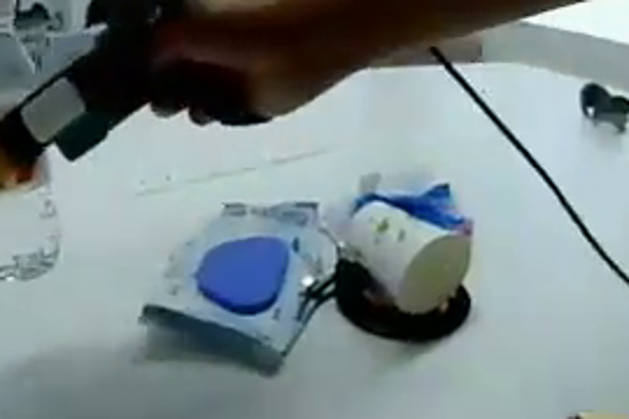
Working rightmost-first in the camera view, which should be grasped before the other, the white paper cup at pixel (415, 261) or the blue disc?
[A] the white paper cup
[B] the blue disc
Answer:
[A]
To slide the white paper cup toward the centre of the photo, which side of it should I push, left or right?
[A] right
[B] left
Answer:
[A]
